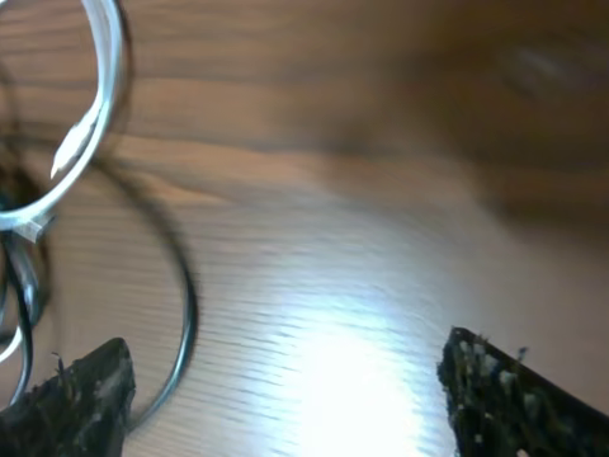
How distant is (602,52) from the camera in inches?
4.74

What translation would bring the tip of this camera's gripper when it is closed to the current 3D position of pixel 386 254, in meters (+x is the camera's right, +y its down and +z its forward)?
(0.035, -0.025, 0.054)

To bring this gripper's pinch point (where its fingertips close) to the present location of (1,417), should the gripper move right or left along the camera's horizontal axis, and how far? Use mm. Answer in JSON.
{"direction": "left", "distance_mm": 39}

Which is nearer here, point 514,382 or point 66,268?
point 514,382

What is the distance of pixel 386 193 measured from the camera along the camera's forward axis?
146 mm

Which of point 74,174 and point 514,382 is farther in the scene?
point 74,174

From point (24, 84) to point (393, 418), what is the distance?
0.22m

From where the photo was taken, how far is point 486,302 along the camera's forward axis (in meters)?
0.14

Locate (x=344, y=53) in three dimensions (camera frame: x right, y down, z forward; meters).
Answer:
(0.014, -0.060, 0.142)

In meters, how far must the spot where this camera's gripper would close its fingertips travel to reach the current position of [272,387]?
0.09

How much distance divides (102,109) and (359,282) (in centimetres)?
13.5

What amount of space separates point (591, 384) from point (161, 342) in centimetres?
16.6

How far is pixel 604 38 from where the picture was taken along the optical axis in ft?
0.39

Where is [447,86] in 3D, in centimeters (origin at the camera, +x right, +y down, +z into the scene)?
(4.5, -4.5, 13.4)

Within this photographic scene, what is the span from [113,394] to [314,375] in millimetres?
97

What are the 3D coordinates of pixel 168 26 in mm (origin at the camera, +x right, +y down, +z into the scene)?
(-55, -82, 161)

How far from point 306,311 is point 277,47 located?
0.10 m

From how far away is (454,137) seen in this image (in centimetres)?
13.6

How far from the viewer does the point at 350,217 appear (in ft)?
0.49

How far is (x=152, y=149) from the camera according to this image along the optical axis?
0.17 m

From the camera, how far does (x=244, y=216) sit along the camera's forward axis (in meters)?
0.17

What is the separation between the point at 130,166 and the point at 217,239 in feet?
0.17

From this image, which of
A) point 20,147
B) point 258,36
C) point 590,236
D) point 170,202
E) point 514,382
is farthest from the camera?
point 20,147

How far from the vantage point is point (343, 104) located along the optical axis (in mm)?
145

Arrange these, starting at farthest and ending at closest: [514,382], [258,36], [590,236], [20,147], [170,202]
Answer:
[20,147], [170,202], [258,36], [590,236], [514,382]

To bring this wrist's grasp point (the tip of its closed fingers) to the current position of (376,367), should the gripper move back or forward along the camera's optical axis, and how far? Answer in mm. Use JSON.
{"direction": "forward", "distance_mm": 63}
